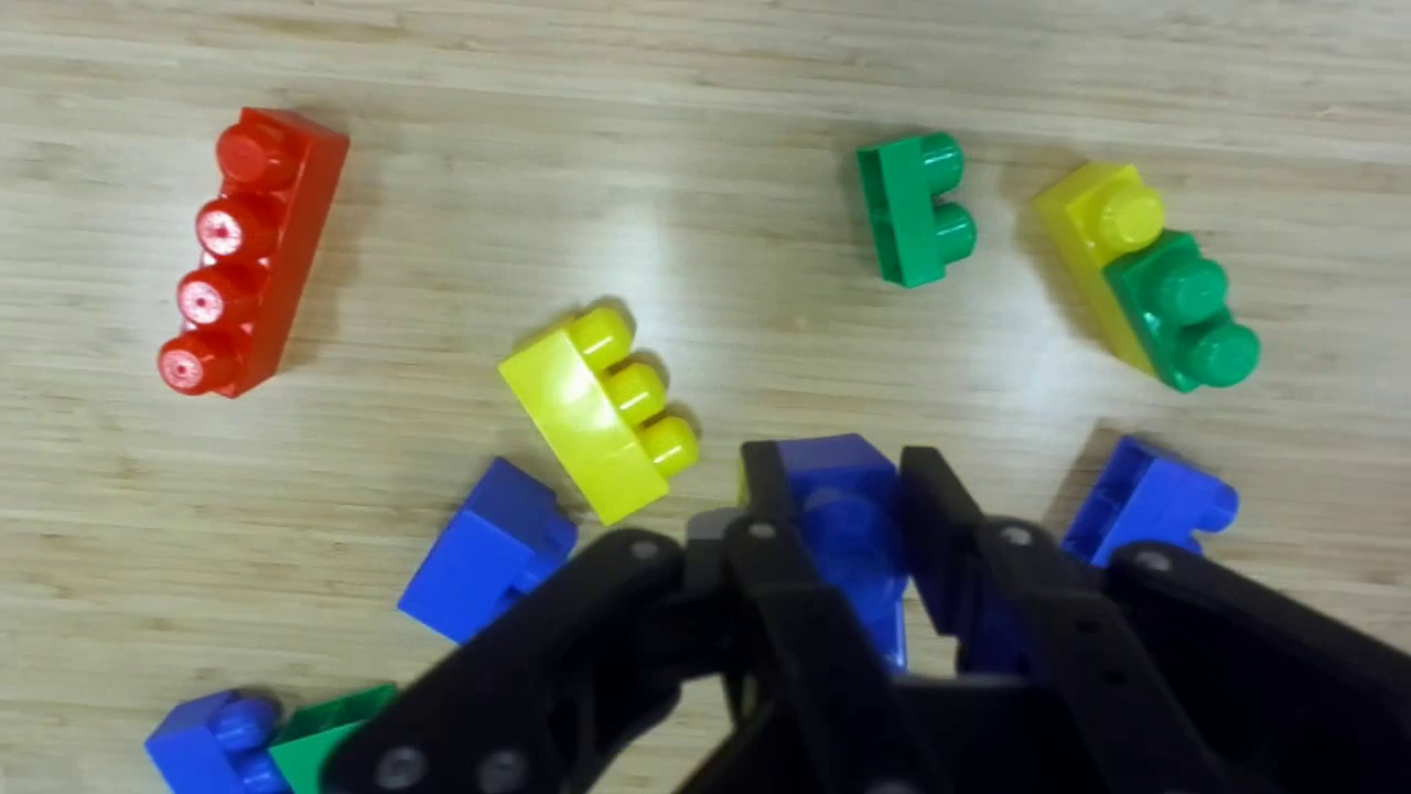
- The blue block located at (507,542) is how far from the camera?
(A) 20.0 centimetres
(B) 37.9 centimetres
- B
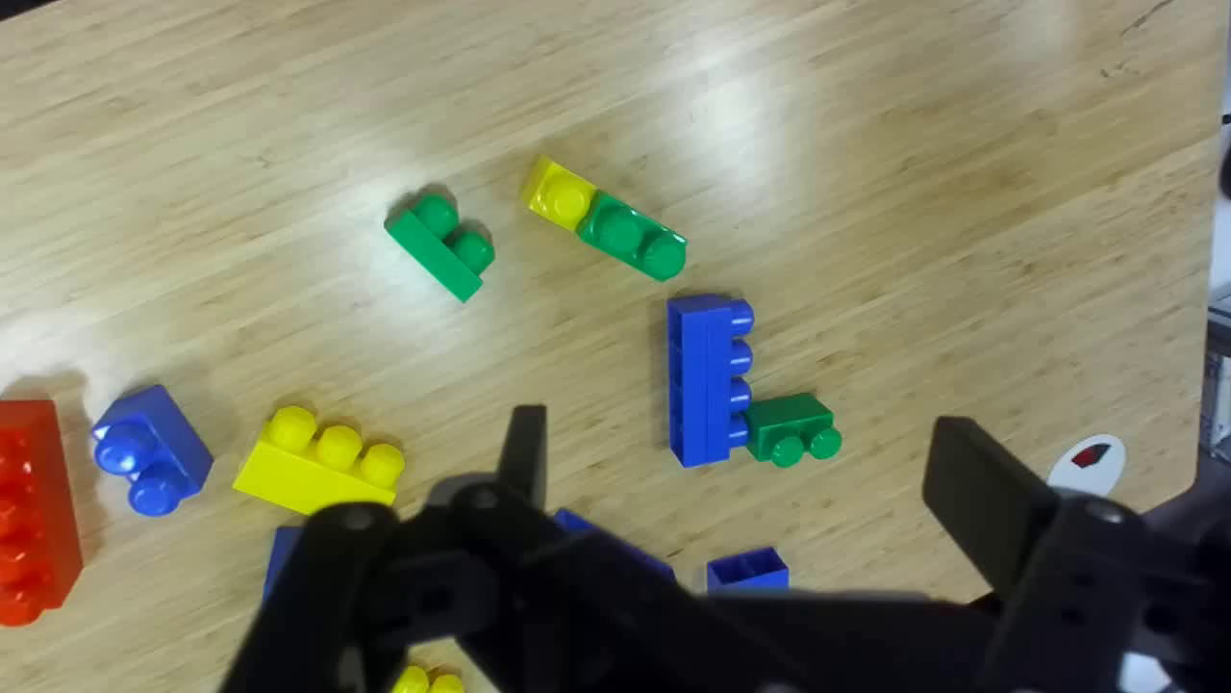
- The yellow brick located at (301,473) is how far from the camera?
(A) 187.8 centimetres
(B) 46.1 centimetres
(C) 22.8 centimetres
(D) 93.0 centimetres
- B
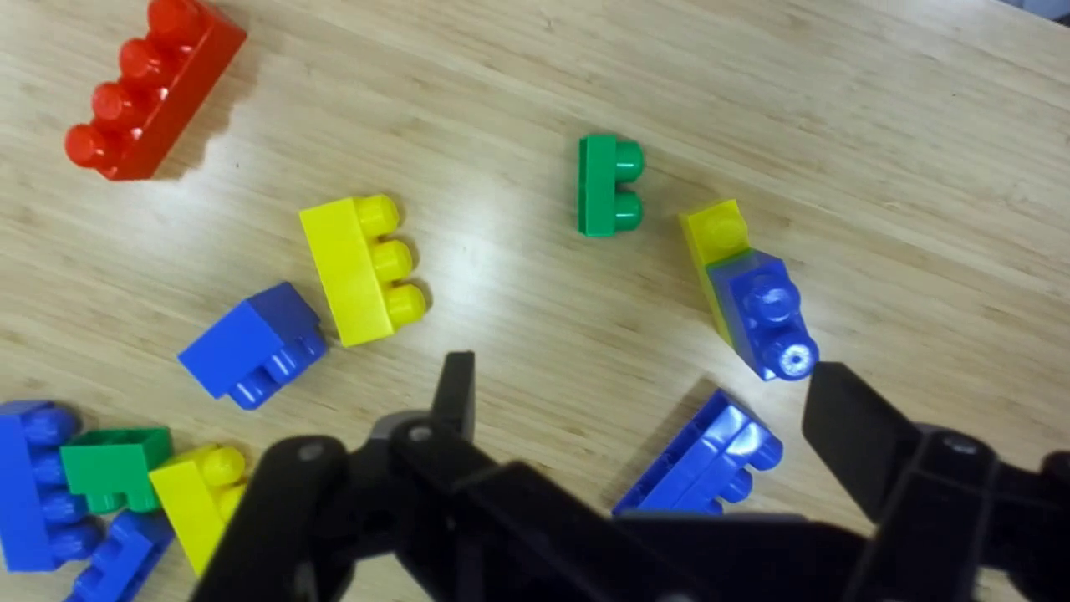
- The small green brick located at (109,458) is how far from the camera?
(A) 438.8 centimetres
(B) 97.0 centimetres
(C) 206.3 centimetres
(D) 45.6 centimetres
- D
